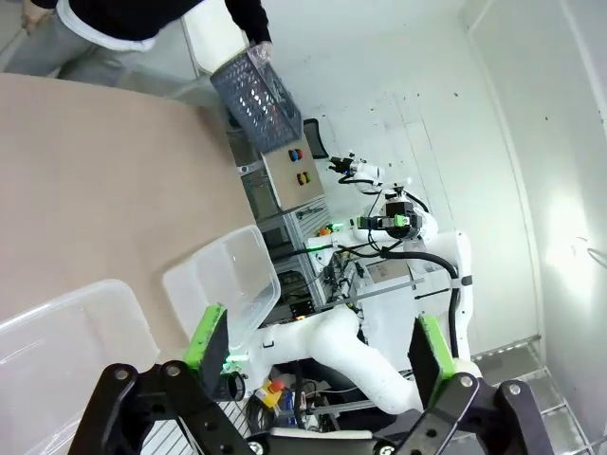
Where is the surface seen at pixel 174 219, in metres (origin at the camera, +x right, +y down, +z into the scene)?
(-0.289, -0.030, 0.738)

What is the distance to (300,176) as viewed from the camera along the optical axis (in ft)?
7.570

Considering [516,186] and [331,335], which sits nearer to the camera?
[331,335]

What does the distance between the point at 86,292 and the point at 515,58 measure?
3.262 meters

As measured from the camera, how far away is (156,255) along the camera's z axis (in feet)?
2.130

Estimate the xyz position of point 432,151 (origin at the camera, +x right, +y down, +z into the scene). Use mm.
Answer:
(1230, -775, 3056)

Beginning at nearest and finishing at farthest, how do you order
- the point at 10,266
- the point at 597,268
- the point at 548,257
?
the point at 10,266 < the point at 597,268 < the point at 548,257

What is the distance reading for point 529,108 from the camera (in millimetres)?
2387

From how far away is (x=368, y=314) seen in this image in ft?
7.281

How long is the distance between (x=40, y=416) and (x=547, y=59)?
3.123 m

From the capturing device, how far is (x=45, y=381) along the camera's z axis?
34.2 cm

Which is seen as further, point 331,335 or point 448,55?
point 448,55

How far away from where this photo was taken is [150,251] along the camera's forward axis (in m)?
0.636

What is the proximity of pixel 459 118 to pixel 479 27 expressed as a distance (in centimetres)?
97.6

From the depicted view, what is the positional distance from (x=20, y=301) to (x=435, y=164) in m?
3.270

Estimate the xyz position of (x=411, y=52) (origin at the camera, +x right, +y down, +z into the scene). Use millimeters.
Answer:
(1041, -1744, 2908)

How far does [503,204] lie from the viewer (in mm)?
3012

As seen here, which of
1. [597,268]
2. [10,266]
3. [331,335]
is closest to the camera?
[10,266]

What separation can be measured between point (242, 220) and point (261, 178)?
952mm

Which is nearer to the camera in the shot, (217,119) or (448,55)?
(217,119)

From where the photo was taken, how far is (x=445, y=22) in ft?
9.116

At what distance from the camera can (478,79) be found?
2842 millimetres

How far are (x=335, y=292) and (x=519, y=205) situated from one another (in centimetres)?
221.3
